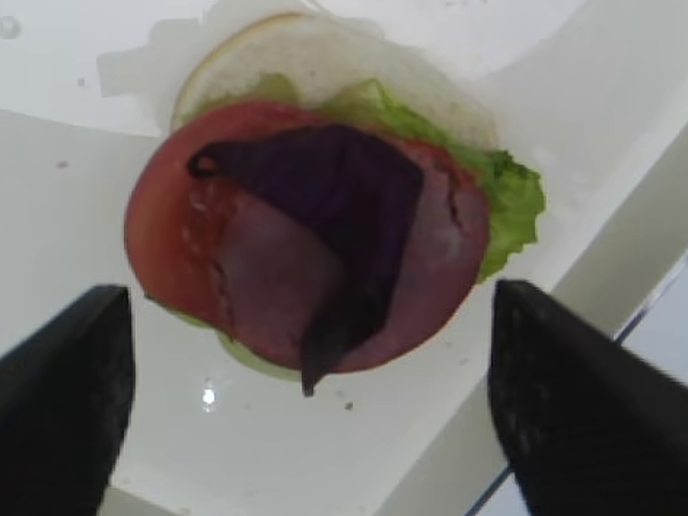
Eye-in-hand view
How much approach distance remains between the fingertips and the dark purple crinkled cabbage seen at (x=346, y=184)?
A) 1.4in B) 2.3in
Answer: A
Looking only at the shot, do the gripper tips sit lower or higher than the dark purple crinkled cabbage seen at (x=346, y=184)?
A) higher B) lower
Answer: B
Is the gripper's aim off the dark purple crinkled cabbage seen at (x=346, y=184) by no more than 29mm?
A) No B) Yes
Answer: B
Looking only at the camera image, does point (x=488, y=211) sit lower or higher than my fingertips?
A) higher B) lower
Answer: A
